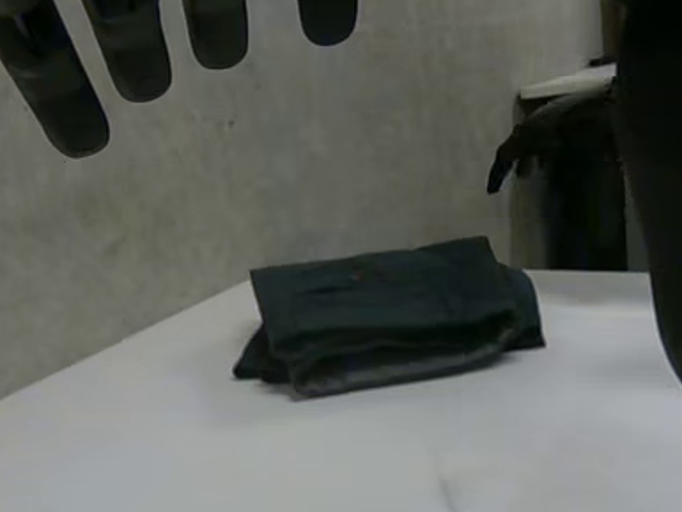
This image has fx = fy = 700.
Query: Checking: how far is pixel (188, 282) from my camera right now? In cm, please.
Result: Roughly 89.5 centimetres
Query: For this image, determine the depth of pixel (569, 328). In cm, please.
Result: Roughly 59.7 centimetres
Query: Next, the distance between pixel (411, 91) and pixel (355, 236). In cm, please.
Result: Roughly 32.6 centimetres
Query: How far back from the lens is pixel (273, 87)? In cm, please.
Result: Roughly 102.4 centimetres
